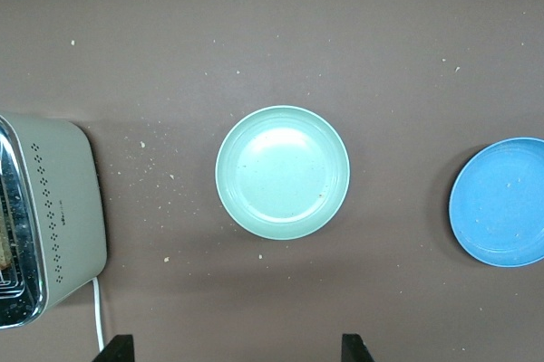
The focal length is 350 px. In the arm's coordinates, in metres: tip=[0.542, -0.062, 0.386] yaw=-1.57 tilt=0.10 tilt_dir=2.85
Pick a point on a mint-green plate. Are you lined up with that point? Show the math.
Mint-green plate: at (283, 172)
Where the gripper would land: (261, 203)
Offset right in the image ≈ 0.033 m
Offset up in the image ≈ 0.047 m
Image right, in the arm's axes = (cos(yaw), sin(yaw)) = (cos(-1.57), sin(-1.57)) = (0.001, -1.000)
Image up, in the arm's axes = (-sin(yaw), cos(yaw)) = (1.000, 0.001)
Move = offset right × image right + offset up × image up = 0.033 × (0.001, -1.000) + 0.047 × (1.000, 0.001) = (0.047, -0.033) m
Goal = tip + move = (0.542, -0.062) + (0.047, -0.033) = (0.589, -0.095) m
Length of the move = √(0.047² + (-0.033)²) = 0.057 m
Lined up (within 0.02 m)? 0.057 ≥ 0.02, so no
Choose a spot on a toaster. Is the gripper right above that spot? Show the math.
Toaster: at (59, 214)
Where the gripper would land: (261, 203)
Offset right in the image ≈ -0.242 m
Offset up in the image ≈ 0.011 m, after correcting for the viewing angle (in raw pixels, the point is below the landing spot)
Image right, in the arm's axes = (cos(yaw), sin(yaw)) = (cos(-1.57), sin(-1.57)) = (0.001, -1.000)
Image up, in the arm's axes = (-sin(yaw), cos(yaw)) = (1.000, 0.001)
Move = offset right × image right + offset up × image up = -0.242 × (0.001, -1.000) + 0.011 × (1.000, 0.001) = (0.011, 0.242) m
Goal = tip + move = (0.542, -0.062) + (0.011, 0.242) = (0.553, 0.180) m
Length of the move = √(0.011² + 0.242²) = 0.242 m
Lined up (within 0.02 m)? 0.242 ≥ 0.02, so no
